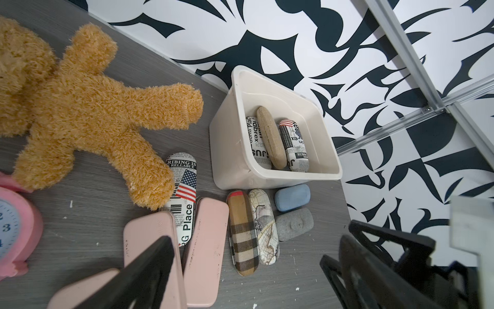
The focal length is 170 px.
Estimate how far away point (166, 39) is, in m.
0.462
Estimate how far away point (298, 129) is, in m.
0.495
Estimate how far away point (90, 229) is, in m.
0.256
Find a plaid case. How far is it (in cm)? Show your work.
Pixel: (242, 236)
Edges: (229, 234), (255, 231)
Apparent size = sqrt((255 - 229)^2 + (234 - 231)^2) = 26 px
Real size: about 5.8 cm
Distance from the camera = focal length * real size / apparent size = 170 * 5.8 / 26 = 37.9 cm
